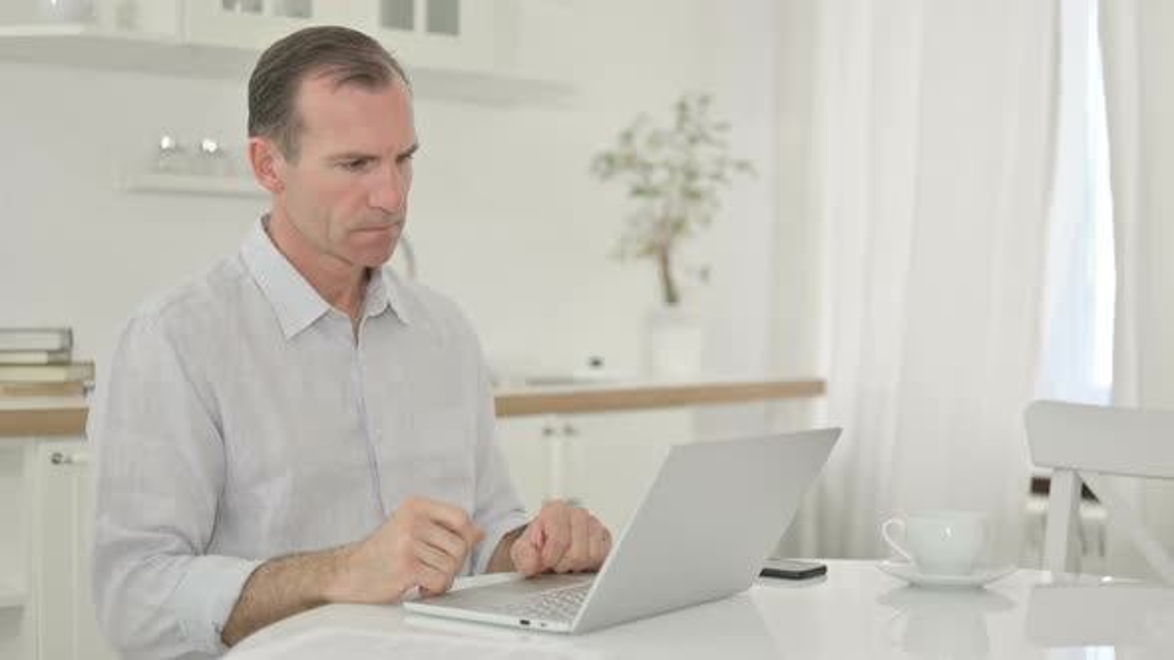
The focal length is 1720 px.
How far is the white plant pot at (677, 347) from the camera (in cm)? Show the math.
Edges: (674, 306), (674, 380)
True size parallel to the image plane ≈ 20.0 cm
Size in the image = 380 − 306 = 74 px
Distance = focal length × true size / size in the image = 1720 × 20.0 / 74 = 464.9 cm
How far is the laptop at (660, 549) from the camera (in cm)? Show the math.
Edges: (404, 607), (840, 430)
True size parallel to the image plane ≈ 42.8 cm
Size in the image = √((840 − 404)² + (607 − 430)²) = 471 px
Distance = focal length × true size / size in the image = 1720 × 42.8 / 471 = 156.3 cm
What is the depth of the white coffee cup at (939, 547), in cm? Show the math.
Edges: (882, 536), (985, 536)
True size parallel to the image plane ≈ 11.0 cm
Size in the image = 985 − 882 = 103 px
Distance = focal length × true size / size in the image = 1720 × 11.0 / 103 = 183.7 cm
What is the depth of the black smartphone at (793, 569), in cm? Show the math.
Edges: (762, 568), (827, 572)
True size parallel to the image plane ≈ 7.0 cm
Size in the image = √((827 − 762)² + (572 − 568)²) = 65 px
Distance = focal length × true size / size in the image = 1720 × 7.0 / 65 = 185.2 cm
